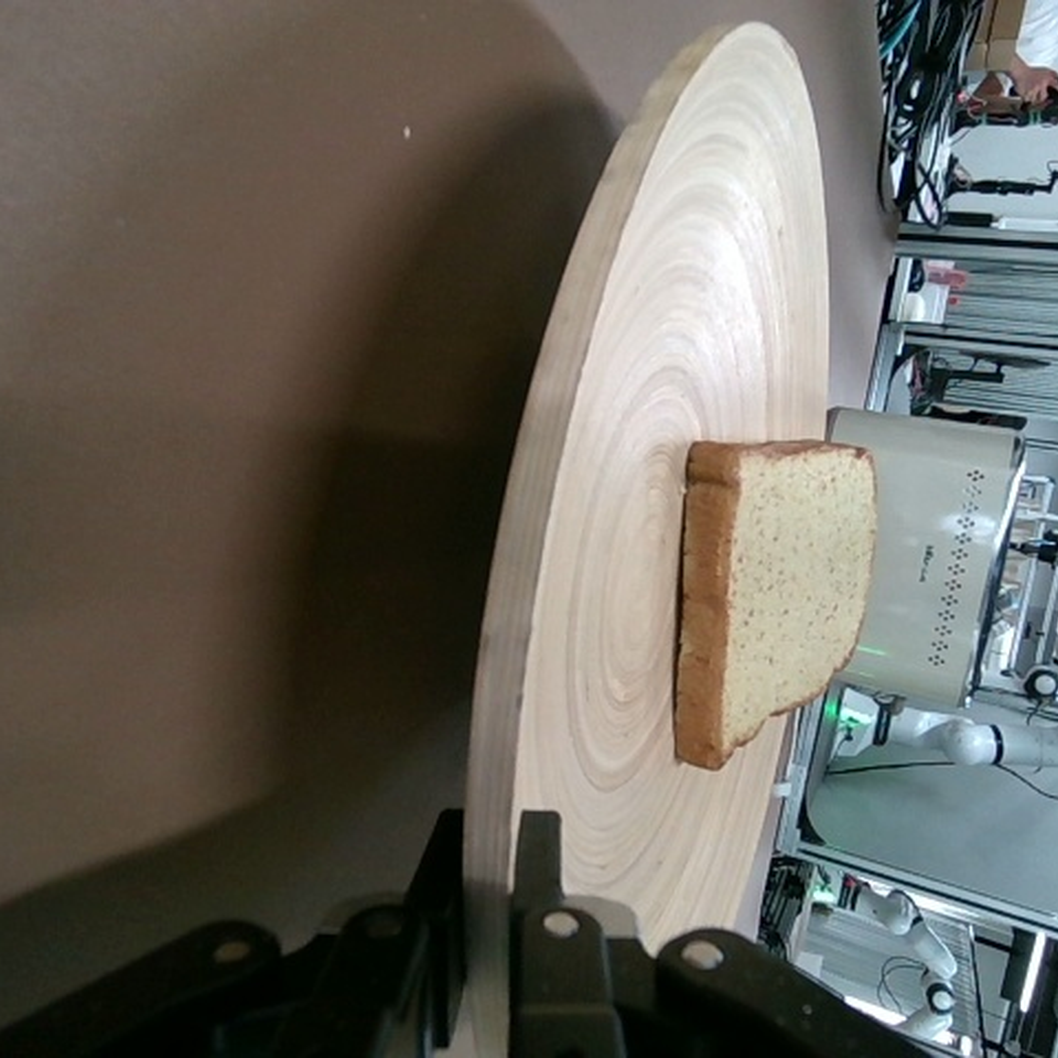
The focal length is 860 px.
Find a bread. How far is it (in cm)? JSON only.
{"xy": [779, 516], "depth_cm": 28.3}
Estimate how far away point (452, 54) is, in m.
0.181
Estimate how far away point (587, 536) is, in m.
0.207
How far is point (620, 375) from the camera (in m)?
0.211
